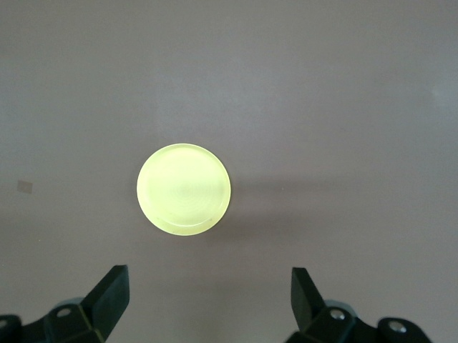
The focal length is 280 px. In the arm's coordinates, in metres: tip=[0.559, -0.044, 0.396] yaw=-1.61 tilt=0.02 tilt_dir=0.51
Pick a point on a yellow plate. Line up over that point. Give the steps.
Yellow plate: at (183, 184)
Going straight down, the gripper lands at: (225, 182)
Offset right in the image ≈ -0.084 m
Offset up in the image ≈ -0.003 m
Image right, in the arm's axes = (cos(yaw), sin(yaw)) = (cos(-1.61), sin(-1.61)) = (-0.039, -0.999)
Image up, in the arm's axes = (-sin(yaw), cos(yaw)) = (0.999, -0.039)
Move = offset right · image right + offset up · image up = -0.084 · (-0.039, -0.999) + (-0.003) · (0.999, -0.039) = (0.000, 0.084) m
New position = tip + move = (0.559, -0.044) + (0.000, 0.084) = (0.559, 0.040) m
Length of the move = √(0.000² + 0.084²) = 0.084 m
Lined up before moving (within 0.02 m)? 0.084 ≥ 0.02, so no
